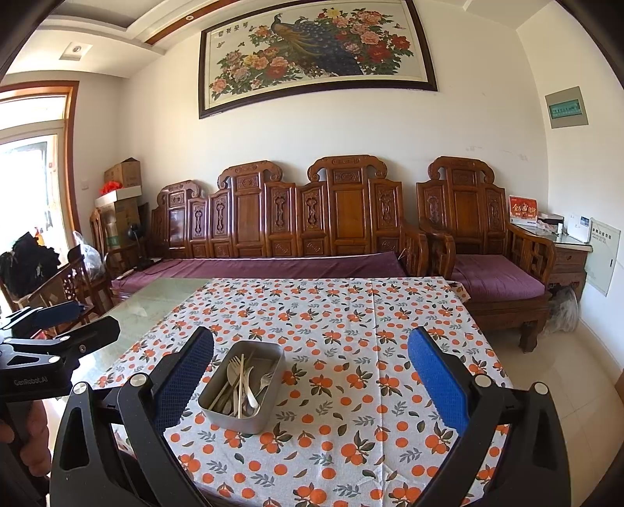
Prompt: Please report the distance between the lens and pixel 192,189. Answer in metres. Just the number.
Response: 1.726

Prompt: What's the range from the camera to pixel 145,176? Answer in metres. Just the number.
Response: 1.817

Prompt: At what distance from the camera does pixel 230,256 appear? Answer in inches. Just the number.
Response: 67.5

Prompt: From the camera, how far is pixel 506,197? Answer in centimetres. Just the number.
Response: 125.4

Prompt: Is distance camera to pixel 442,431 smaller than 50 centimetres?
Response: Yes.

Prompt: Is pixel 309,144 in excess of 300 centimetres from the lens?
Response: No.

